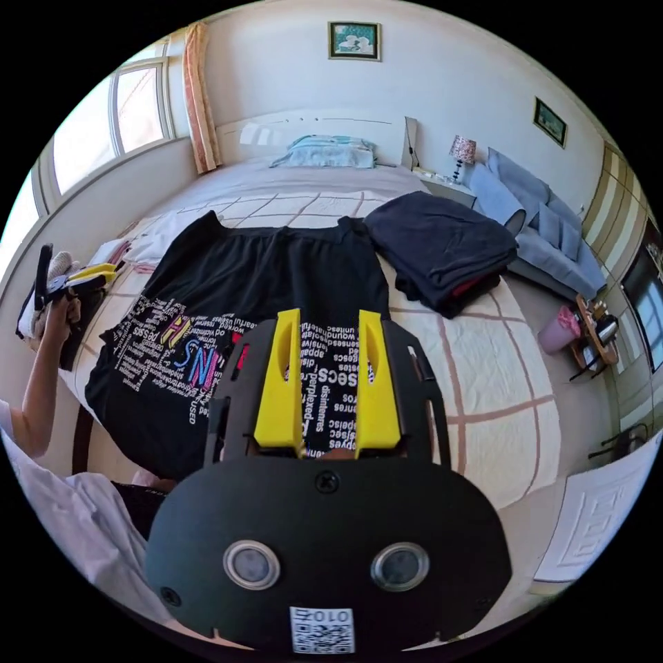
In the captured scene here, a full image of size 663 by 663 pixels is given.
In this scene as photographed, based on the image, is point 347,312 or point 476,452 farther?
point 347,312

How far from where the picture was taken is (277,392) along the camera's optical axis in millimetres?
73

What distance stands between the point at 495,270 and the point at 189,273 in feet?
2.327

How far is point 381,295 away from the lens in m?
0.354

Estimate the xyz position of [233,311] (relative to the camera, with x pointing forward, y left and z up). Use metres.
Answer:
(0.330, 0.182, 0.049)

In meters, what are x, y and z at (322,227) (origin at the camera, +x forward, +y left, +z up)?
(0.526, 0.027, 0.330)

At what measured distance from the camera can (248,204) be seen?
2.186 ft

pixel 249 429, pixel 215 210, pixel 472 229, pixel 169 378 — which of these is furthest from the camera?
pixel 215 210

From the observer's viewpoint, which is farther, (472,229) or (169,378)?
(472,229)

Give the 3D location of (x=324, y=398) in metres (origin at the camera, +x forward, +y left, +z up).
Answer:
(0.255, 0.009, -0.082)

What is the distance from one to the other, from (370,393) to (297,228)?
0.562 m

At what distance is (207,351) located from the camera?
29.1cm

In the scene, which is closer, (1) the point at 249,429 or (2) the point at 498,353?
(1) the point at 249,429

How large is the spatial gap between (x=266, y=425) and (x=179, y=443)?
11.49 inches

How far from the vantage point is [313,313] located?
1.092ft

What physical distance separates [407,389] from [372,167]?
5.672 ft

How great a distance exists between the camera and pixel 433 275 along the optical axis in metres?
0.311

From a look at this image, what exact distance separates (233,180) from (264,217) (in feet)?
3.125

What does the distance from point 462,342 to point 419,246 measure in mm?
214

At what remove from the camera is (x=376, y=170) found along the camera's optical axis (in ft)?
3.531

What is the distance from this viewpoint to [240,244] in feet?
1.502

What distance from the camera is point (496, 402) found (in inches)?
9.45

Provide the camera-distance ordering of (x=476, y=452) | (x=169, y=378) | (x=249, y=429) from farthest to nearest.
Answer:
(x=169, y=378) → (x=476, y=452) → (x=249, y=429)
